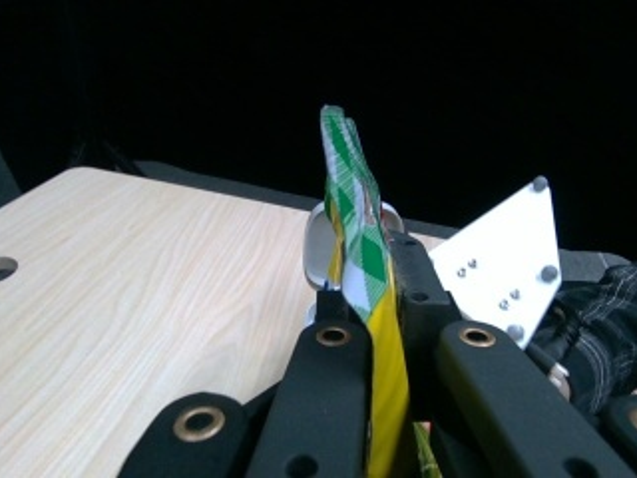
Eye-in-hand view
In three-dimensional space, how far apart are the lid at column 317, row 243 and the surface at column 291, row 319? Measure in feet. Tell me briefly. roughly 0.5 ft
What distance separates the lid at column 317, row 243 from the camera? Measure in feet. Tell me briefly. The camera is 1.1 ft from the lid at column 317, row 243.
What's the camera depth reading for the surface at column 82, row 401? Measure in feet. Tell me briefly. That's 1.2 ft.
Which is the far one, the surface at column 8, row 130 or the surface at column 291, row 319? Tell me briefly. The surface at column 8, row 130 is further.
